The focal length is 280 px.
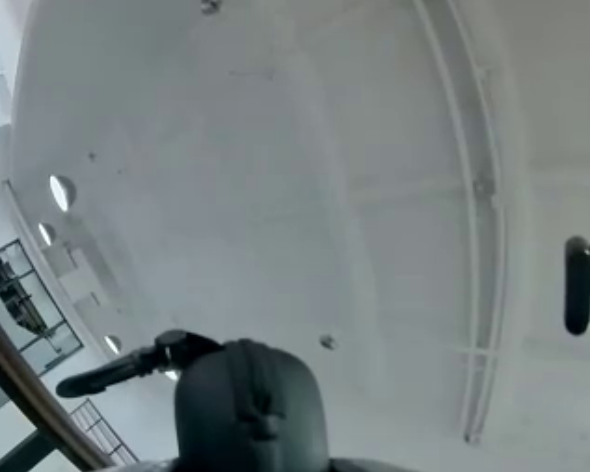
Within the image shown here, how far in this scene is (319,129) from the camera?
9.055ft

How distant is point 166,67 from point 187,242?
8.213ft

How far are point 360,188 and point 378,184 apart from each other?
18.3cm

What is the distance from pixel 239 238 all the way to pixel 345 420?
3029 millimetres

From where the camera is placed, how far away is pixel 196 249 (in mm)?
4317

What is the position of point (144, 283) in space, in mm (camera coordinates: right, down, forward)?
(-3149, 870, 5335)

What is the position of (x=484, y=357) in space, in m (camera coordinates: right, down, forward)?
(1.891, 1.049, 2.343)

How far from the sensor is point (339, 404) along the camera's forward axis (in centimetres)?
372.2

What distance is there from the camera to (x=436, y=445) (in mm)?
2710

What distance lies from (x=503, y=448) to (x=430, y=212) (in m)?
2.873

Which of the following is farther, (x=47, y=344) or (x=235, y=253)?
(x=47, y=344)

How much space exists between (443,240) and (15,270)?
8380 millimetres

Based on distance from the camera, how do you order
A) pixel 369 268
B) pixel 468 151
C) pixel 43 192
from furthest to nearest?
pixel 43 192, pixel 369 268, pixel 468 151

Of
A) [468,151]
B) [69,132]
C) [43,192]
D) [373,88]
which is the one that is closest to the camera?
[468,151]

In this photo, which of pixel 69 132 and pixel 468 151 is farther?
pixel 69 132

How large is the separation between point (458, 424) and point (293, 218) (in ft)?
10.618

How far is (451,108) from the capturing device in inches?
78.71

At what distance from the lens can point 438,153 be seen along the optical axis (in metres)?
2.277

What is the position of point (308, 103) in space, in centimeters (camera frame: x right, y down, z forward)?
(13.9, -126.2, 271.9)

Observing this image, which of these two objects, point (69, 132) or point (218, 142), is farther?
point (69, 132)

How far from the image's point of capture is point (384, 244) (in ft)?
9.175

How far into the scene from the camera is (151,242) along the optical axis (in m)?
4.763

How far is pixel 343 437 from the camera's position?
10.570 ft
